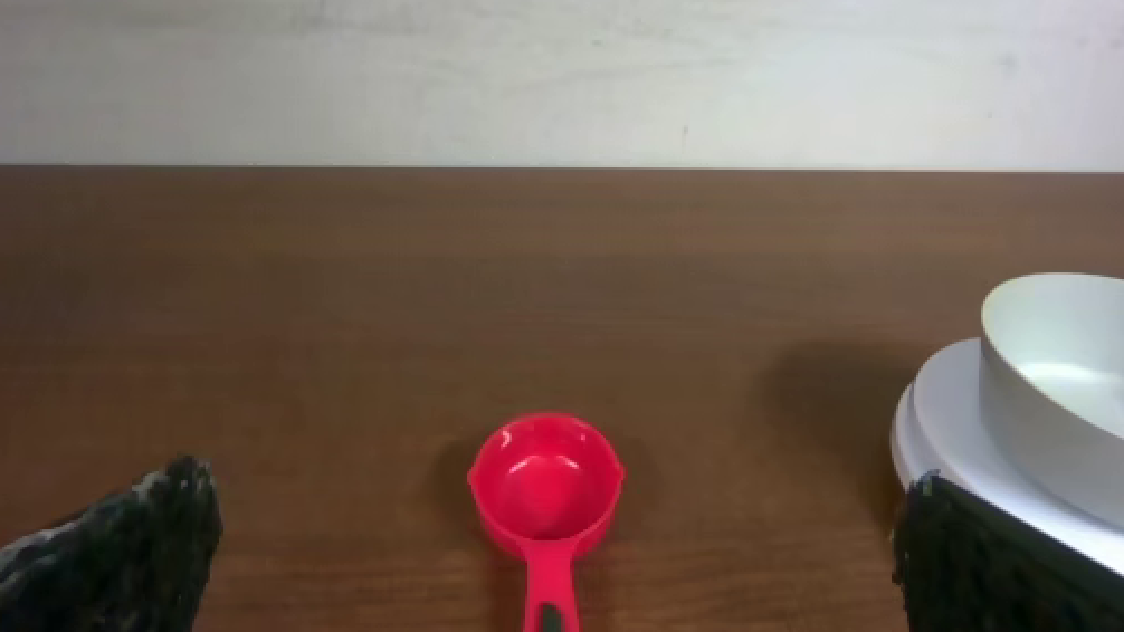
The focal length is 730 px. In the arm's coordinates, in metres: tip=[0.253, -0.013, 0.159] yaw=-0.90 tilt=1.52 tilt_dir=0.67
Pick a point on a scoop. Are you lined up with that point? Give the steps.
Scoop: at (548, 472)
Where the gripper would land if lowered vertically: below the picture
Error right in the picture ~ -0.007 m
Error up in the picture ~ 0.156 m
Picture right, in the arm's axes = (cos(yaw), sin(yaw)) = (cos(-0.90), sin(-0.90)) = (0.622, -0.783)
Picture up, in the arm's axes = (-sin(yaw), cos(yaw)) = (0.783, 0.622)
Move = error right * picture right + error up * picture up = -0.007 * (0.622, -0.783) + 0.156 * (0.783, 0.622) = (0.118, 0.103) m
Goal = tip + move = (0.253, -0.013) + (0.118, 0.103) = (0.371, 0.090) m
Distance to move = sqrt(0.118**2 + 0.103**2) = 0.157 m
Lined up (within 0.02 m)? 0.157 >= 0.02, so no
